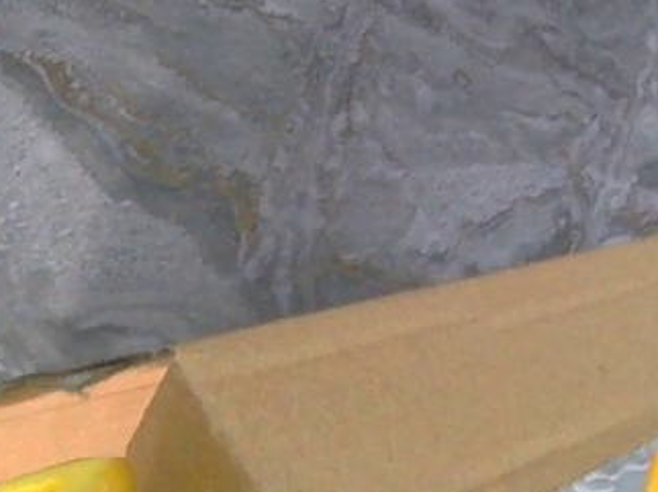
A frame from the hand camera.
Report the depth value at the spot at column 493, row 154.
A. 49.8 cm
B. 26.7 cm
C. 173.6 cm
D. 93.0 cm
A.

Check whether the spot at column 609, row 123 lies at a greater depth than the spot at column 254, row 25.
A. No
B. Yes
B.

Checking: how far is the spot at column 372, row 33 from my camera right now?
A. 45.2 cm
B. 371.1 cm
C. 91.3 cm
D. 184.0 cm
A.

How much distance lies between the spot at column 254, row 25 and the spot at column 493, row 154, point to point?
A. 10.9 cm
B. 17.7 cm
B.

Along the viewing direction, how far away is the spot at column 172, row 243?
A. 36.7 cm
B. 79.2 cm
A.

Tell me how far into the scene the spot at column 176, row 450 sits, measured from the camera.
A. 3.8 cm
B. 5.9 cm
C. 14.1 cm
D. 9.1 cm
D.

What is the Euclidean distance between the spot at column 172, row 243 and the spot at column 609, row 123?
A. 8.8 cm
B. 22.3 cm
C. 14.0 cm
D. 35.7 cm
D.

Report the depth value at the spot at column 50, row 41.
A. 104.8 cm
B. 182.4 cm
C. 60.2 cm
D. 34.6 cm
D.

